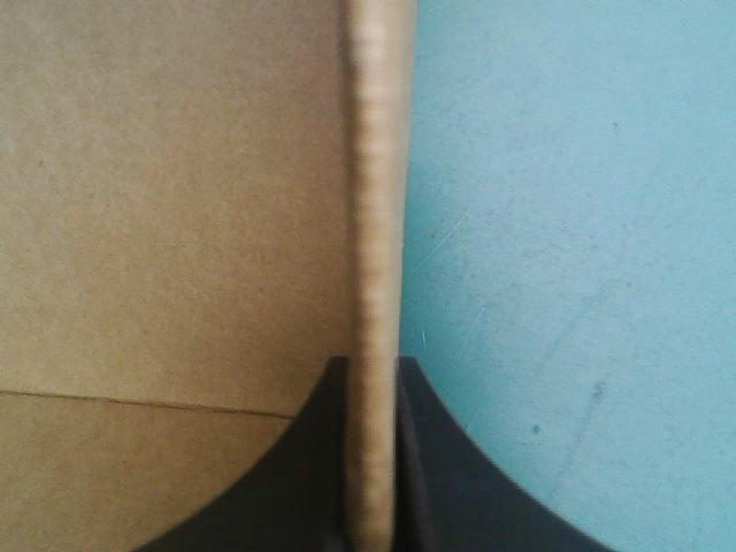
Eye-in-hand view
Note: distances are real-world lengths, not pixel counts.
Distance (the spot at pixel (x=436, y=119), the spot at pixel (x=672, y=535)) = 25.1 cm
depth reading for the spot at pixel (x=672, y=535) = 29.0 cm
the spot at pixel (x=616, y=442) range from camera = 29.8 cm
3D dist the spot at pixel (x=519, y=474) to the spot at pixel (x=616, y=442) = 5.3 cm
